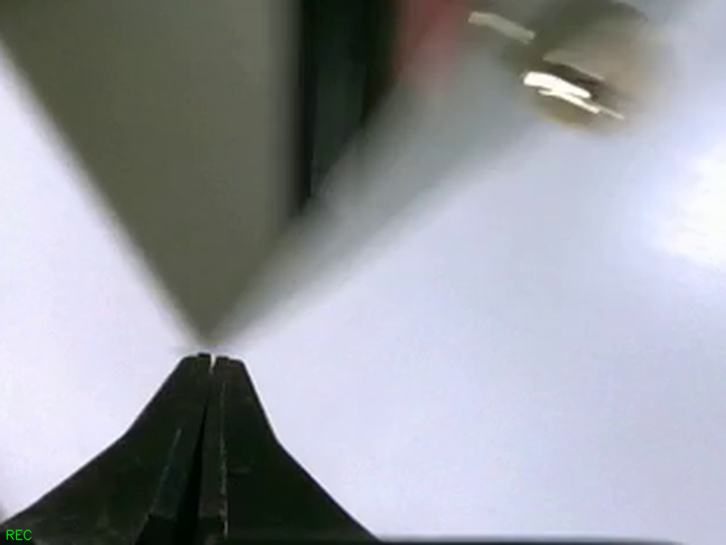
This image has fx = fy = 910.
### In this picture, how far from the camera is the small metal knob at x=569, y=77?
157 millimetres

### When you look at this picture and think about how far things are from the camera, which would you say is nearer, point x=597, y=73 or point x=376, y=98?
point x=597, y=73

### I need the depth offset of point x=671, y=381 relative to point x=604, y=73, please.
89 millimetres

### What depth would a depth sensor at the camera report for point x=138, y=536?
77 millimetres

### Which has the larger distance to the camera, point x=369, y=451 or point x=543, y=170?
point x=369, y=451

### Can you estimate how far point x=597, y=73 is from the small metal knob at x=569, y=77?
5 millimetres

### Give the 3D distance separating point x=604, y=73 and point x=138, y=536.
112 millimetres

